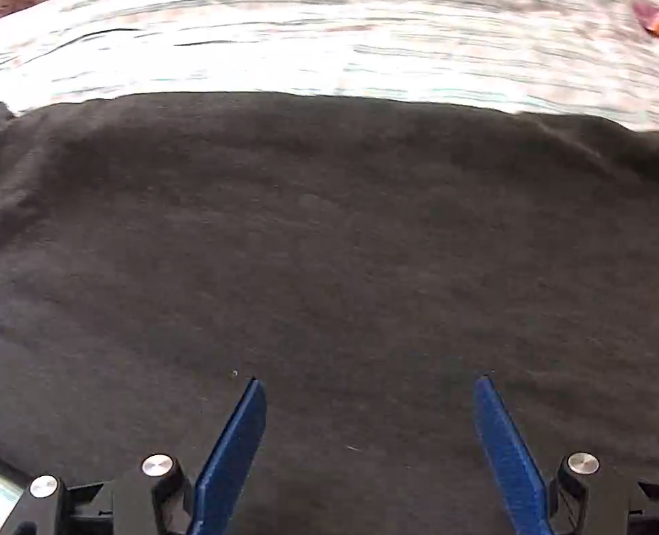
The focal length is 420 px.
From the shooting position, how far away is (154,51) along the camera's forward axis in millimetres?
367

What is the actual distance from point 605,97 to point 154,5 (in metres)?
0.52

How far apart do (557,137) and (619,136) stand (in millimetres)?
42

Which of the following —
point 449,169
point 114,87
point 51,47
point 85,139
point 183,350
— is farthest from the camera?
point 51,47

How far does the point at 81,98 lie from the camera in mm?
330

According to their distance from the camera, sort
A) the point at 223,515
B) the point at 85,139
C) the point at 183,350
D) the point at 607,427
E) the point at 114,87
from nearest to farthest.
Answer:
the point at 223,515
the point at 607,427
the point at 183,350
the point at 85,139
the point at 114,87

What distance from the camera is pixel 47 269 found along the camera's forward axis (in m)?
0.21

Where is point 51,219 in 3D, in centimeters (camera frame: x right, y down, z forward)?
(-18.0, -3.1, 22.5)

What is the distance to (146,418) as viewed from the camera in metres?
0.16

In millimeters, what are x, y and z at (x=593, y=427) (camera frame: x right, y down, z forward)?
(106, 66, 136)

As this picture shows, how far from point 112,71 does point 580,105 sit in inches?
17.05

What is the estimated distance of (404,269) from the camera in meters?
0.19

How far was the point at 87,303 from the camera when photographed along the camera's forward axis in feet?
0.64

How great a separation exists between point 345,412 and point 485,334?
0.07 metres

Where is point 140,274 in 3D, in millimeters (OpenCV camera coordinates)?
(-98, 3, 201)

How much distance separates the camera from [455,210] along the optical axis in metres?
0.20

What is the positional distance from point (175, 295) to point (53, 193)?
0.447 ft

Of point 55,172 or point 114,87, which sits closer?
point 55,172

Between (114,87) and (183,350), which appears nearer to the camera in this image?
(183,350)

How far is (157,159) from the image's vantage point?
0.24 m

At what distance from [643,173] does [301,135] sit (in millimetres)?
200

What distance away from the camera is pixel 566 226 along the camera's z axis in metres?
0.19

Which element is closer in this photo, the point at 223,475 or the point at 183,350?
the point at 223,475
